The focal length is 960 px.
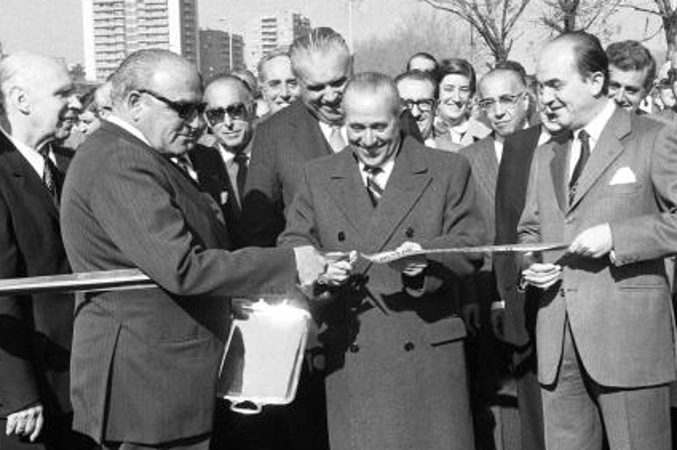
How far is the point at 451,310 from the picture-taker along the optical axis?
13.0ft

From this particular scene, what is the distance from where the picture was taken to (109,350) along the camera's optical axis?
11.4ft

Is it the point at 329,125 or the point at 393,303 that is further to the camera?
the point at 329,125

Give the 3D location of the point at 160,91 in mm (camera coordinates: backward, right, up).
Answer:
(-3522, -631, 475)

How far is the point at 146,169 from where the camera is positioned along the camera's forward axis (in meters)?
3.41

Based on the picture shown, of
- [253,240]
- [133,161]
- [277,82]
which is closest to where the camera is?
[133,161]

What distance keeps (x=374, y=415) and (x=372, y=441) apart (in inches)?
4.1

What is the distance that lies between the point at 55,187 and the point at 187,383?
1214 mm

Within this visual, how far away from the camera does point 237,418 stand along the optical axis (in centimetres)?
500

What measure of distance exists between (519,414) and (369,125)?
2181 millimetres

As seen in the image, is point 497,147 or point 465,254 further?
point 497,147

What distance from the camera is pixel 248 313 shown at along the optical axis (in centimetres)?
370

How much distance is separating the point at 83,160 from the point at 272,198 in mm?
1565

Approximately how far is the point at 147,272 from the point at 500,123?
3.07 meters

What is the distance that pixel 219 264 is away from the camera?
3.43m

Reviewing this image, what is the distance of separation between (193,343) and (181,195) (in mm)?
543

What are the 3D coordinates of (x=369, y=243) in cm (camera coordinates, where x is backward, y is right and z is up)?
(-391, 13, -7)

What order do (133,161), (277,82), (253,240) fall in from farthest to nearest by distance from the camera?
(277,82)
(253,240)
(133,161)

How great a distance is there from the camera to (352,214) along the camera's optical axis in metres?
3.97

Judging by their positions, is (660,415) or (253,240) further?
(253,240)

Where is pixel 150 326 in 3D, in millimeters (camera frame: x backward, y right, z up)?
(-3493, -664, -363)

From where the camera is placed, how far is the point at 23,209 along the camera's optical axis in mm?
3972

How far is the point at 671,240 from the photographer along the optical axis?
3.49 m
